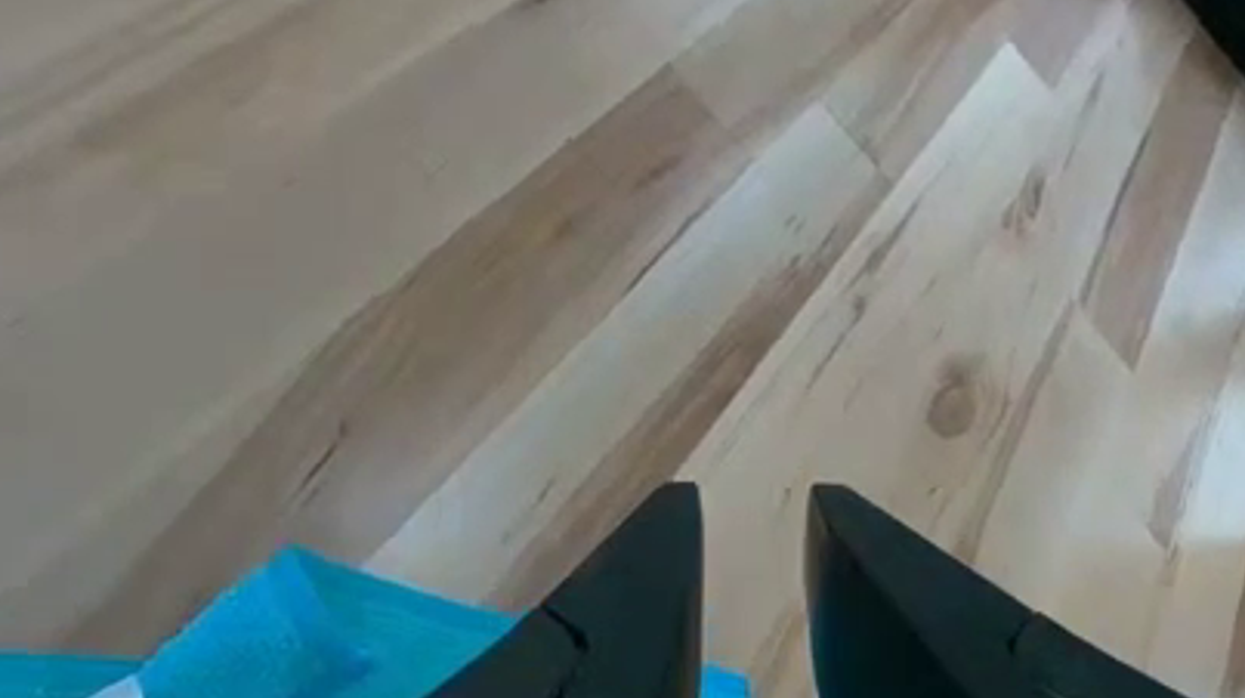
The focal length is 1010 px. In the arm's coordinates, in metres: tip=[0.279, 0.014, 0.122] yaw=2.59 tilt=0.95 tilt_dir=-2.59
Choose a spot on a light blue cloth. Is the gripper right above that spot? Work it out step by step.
Light blue cloth: pixel (316, 647)
Going straight down, the gripper lands at: (397, 689)
Gap right in the image ≈ -0.020 m
Gap up in the image ≈ 0.004 m
Image right, in the arm's axes = (cos(yaw), sin(yaw)) = (cos(2.59), sin(2.59)) = (-0.852, 0.524)
Image up, in the arm's axes = (-sin(yaw), cos(yaw)) = (-0.524, -0.852)
Move = gap right × image right + gap up × image up = -0.020 × (-0.852, 0.524) + 0.004 × (-0.524, -0.852) = (0.015, -0.014) m
New position = tip + move = (0.279, 0.014) + (0.015, -0.014) = (0.294, 0.000) m
Length of the move = √(0.015² + (-0.014)²) = 0.021 m
Lined up (within 0.02 m)? 0.021 ≥ 0.02, so no
